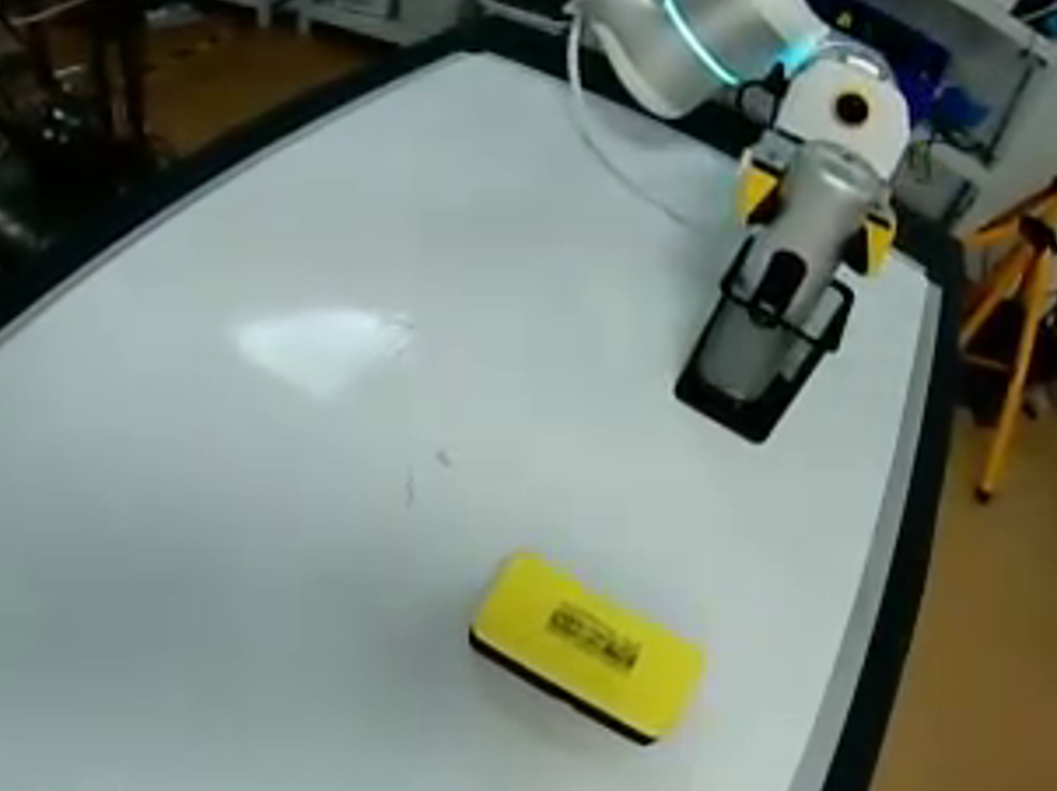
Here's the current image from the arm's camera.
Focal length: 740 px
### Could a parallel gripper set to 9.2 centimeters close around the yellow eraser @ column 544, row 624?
Yes.

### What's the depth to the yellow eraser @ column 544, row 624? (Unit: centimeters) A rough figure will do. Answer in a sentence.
The camera sees the yellow eraser @ column 544, row 624 at a depth of 35 centimeters.

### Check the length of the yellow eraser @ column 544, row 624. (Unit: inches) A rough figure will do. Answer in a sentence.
The physical length of the yellow eraser @ column 544, row 624 comes to roughly 4 inches.

